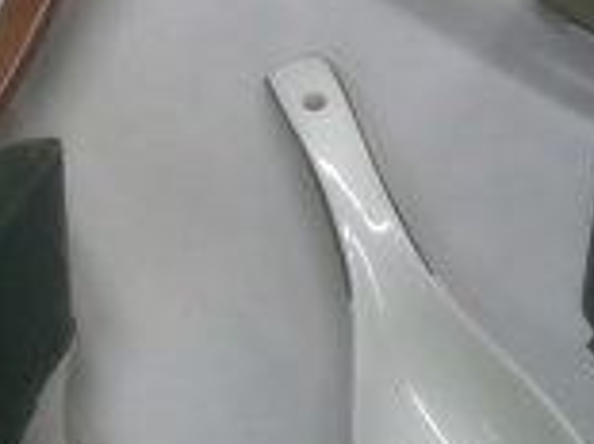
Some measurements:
**What's the distance to the white ceramic spoon at (427, 380) from the camera position?**
The picture puts the white ceramic spoon at (427, 380) at a depth of 0.172 m.

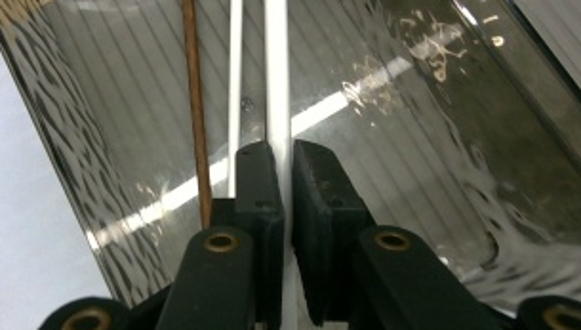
**What's the distance to pixel (113, 275) from the camera position?**
The picture puts pixel (113, 275) at a depth of 0.122 m.

